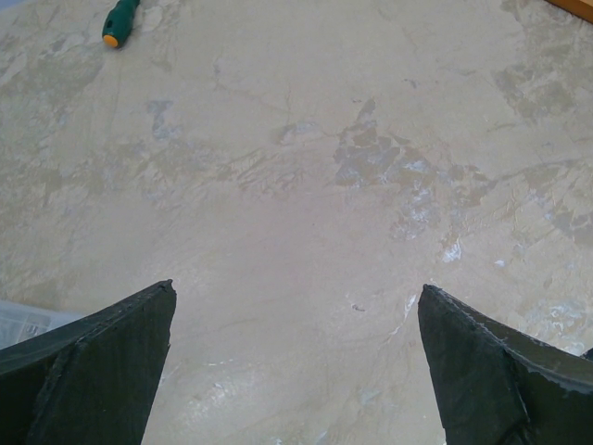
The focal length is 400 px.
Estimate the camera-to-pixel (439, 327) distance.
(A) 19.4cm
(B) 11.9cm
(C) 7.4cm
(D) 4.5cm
B

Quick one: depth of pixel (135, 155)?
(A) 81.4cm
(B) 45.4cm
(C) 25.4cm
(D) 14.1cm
B

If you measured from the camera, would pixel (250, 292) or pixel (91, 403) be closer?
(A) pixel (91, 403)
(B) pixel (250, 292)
A

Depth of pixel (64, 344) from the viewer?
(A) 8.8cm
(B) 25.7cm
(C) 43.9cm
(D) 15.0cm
A

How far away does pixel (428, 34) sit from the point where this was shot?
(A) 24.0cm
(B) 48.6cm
B

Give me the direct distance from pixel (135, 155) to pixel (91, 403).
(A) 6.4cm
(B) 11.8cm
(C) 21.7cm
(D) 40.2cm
D

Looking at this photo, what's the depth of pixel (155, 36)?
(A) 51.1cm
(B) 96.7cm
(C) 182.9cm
A

